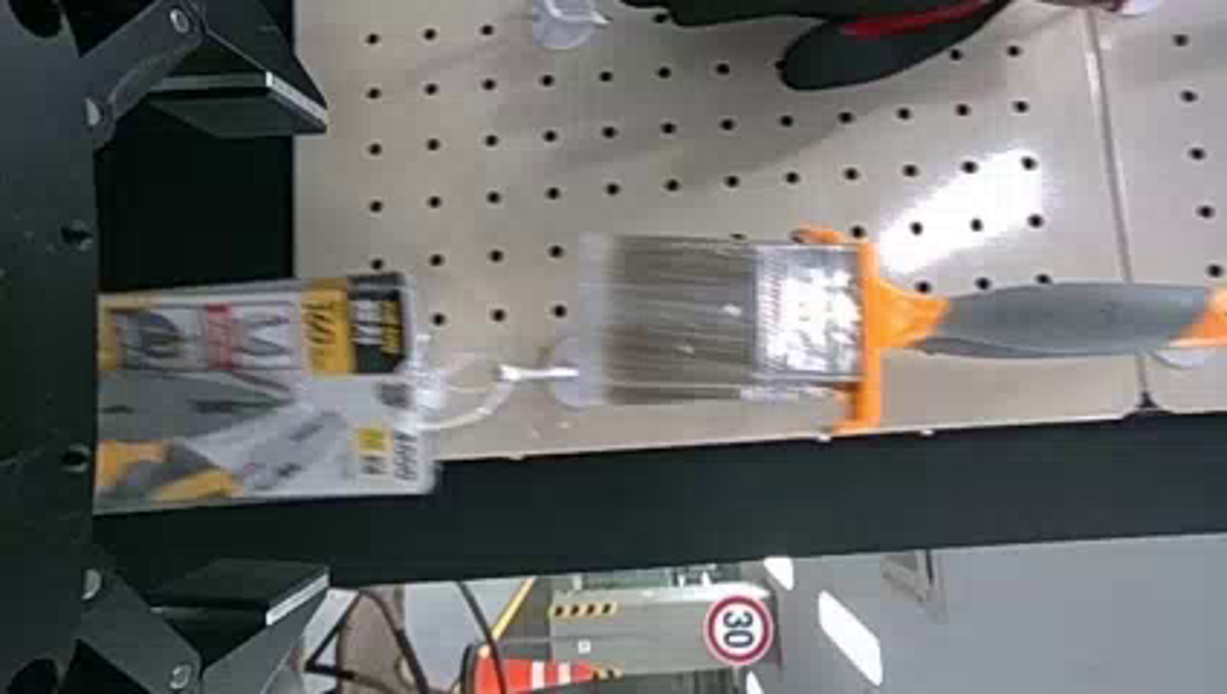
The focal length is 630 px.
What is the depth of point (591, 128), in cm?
31.0
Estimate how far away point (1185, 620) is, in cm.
235.6
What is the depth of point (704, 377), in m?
0.204
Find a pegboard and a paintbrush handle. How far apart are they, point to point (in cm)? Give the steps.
Pegboard: at (504, 148), depth ≈ 31.0 cm
Paintbrush handle: at (1063, 319), depth ≈ 20.4 cm
Offset across the image ≈ 22.1 cm
Depth offset = 31.0 - 20.4 = 10.6 cm
Straight-line distance = sqrt(offset across the image^2 + depth offset^2) = sqrt(22.1^2 + 10.6^2) = 24.5 cm
